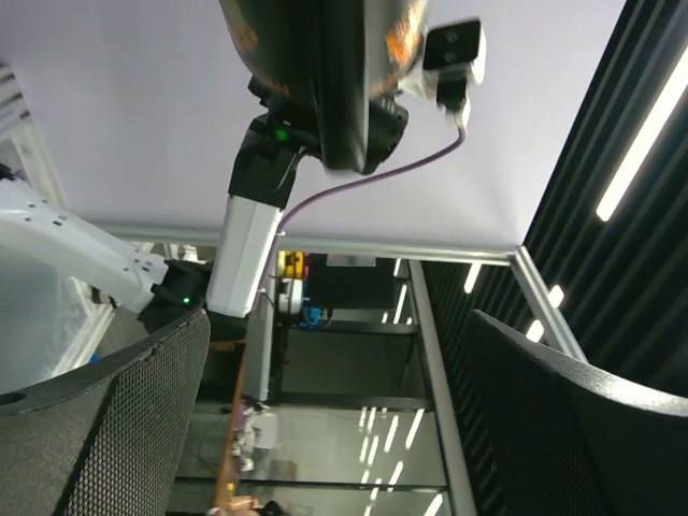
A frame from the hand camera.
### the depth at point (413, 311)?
5578 mm.

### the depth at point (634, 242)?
2224 mm.

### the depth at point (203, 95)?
682 mm.

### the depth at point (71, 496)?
70 mm.

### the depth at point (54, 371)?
817 mm.

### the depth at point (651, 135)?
2066 mm.

